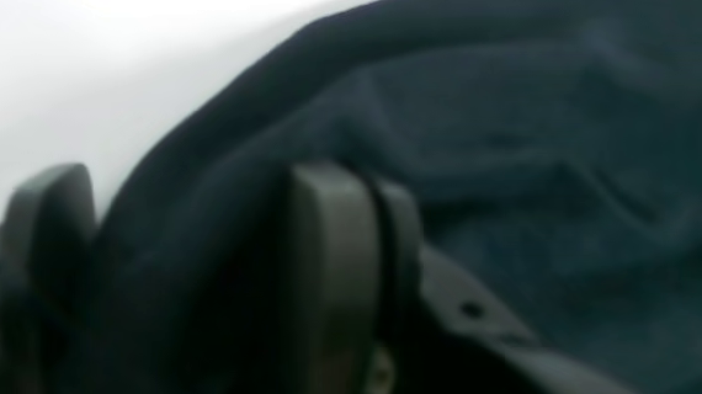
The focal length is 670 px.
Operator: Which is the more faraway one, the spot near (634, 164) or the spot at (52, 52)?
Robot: spot near (634, 164)
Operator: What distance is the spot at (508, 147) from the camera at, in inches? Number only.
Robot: 5.7
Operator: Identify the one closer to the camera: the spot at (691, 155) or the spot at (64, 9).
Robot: spot at (64, 9)
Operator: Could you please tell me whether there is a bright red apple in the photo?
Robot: No, there isn't.
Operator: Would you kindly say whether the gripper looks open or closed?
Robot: The gripper looks open, with a gap between its fingers.
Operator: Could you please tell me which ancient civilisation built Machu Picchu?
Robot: The Inca civilisation.
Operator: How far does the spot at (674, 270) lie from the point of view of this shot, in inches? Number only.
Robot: 6.1
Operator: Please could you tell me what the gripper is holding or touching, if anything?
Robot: It appears to be touching a dark, bluish fabric.
